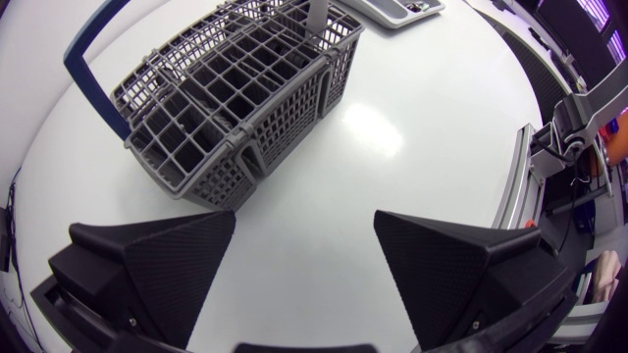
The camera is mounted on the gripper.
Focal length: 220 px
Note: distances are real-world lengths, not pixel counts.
- How far would I have to move to get from the spot at (425, 12) to the spot at (368, 201) in a straight line?
- 44cm.
- How far would I have to move to get from the spot at (160, 225) to the spot at (249, 150) in a straight line?
- 12cm.
- How far would I have to move to get from the spot at (161, 215) to the spot at (348, 152) in a straight line?
- 24cm.
- distance from camera to the spot at (368, 201)?
- 24cm.
- What is the depth value of the spot at (160, 225)?
- 6cm.
- Between the spot at (249, 150) and the spot at (348, 152), what's closest to the camera?
- The spot at (249, 150).
